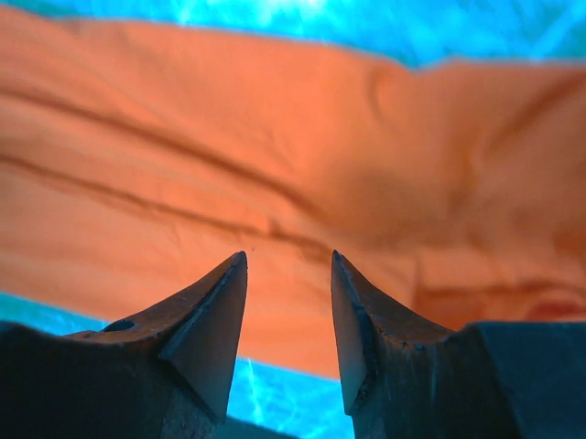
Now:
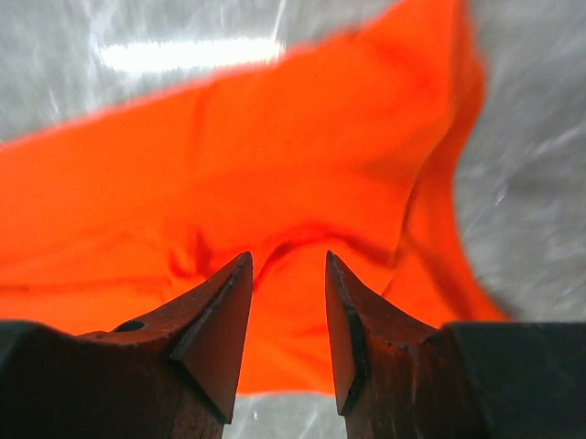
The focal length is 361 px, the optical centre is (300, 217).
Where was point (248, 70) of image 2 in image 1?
out of view
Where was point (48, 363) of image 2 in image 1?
on the gripper
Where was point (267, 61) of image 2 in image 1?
out of view
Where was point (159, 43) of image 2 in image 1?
out of view
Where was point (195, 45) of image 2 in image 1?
out of view
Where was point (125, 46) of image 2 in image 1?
out of view
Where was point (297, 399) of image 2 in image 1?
hidden
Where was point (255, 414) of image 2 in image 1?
hidden
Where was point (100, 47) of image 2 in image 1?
out of view
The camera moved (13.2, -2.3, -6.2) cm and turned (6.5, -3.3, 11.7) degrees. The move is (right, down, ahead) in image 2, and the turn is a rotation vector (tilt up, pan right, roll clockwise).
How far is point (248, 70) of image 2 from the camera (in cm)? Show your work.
Same point in image 1: out of view, so can't triangulate
Depth by eye ~ 20.7 cm
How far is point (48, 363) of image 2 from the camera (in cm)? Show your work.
Same point in image 1: it moves with the camera, so can't triangulate
Depth by eye ~ 3.6 cm
